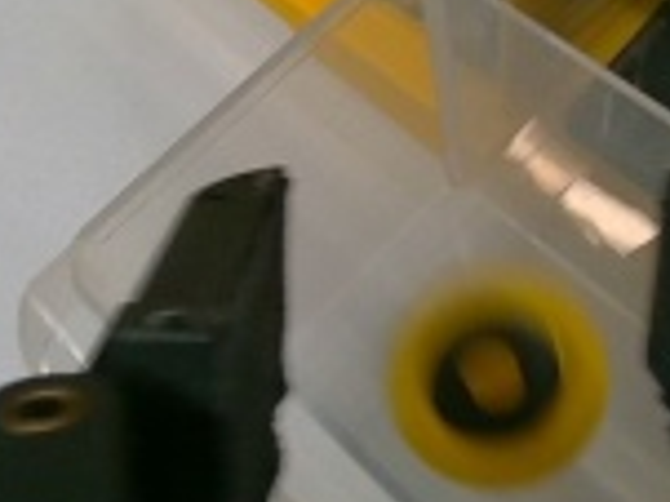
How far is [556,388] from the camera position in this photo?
90 millimetres

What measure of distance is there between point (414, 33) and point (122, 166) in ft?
0.389

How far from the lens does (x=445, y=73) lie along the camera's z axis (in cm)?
17.0

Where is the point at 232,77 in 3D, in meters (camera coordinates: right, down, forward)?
(-0.027, -0.047, 0.260)

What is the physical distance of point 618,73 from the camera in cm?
21.9

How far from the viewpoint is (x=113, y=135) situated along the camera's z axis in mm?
257

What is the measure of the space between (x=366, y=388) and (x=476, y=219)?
4.7cm

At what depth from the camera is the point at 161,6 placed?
272mm

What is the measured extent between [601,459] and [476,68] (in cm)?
9.4

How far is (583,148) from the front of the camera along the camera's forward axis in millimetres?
154

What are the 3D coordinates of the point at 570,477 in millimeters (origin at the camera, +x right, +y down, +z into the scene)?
(50, 48, 206)

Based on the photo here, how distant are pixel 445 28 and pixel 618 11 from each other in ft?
0.273

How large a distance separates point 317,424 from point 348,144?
0.075 m

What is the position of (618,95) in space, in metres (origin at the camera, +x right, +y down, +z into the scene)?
(0.040, -0.022, 0.132)

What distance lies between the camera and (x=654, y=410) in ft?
0.682

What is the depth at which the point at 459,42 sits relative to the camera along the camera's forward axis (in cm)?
15.6

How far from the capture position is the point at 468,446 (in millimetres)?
90
